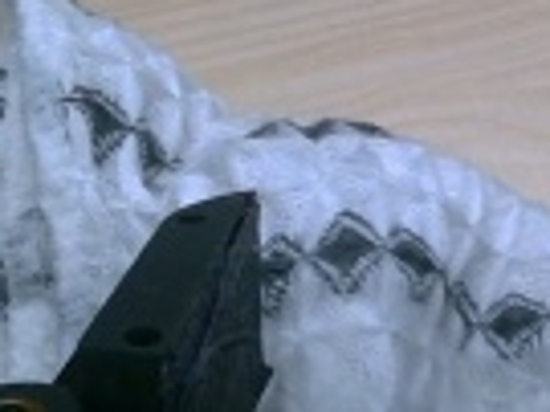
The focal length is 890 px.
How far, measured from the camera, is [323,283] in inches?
4.39

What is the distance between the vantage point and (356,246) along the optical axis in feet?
0.377

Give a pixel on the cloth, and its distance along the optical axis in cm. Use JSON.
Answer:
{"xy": [385, 405], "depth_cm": 9.8}

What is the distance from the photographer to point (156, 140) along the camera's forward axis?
139 mm

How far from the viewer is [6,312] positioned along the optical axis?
0.130 meters

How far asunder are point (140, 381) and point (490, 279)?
6.9cm

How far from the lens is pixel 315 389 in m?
0.099

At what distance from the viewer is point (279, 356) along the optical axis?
10.4 cm

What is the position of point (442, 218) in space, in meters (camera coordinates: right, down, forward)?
(0.024, 0.002, 0.126)

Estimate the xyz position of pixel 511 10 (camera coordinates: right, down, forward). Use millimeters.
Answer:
(58, -48, 211)

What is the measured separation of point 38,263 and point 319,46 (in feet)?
0.325

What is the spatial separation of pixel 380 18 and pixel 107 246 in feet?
0.366

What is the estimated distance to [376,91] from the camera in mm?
196

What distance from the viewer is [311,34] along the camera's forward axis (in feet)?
0.684

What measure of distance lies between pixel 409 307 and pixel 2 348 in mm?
56
